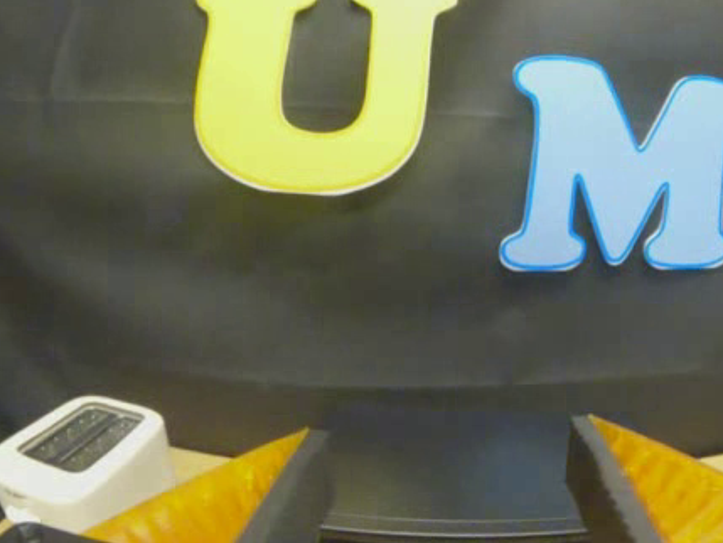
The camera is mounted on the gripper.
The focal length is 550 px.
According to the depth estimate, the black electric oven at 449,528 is 37.1 cm from the camera.
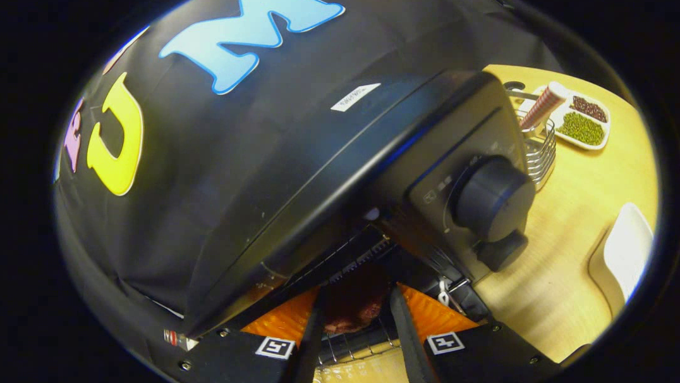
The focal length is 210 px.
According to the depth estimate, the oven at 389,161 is 5.6 cm from the camera.
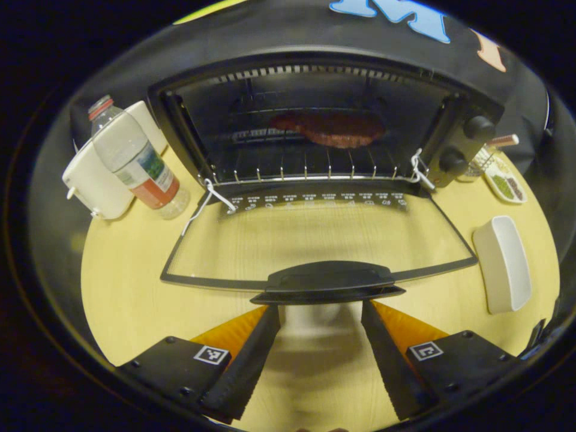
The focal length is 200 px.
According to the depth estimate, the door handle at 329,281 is 10.8 cm from the camera.
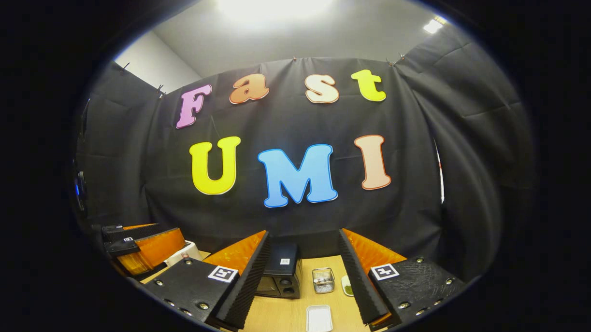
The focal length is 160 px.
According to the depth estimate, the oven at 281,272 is 35.4 cm from the camera.
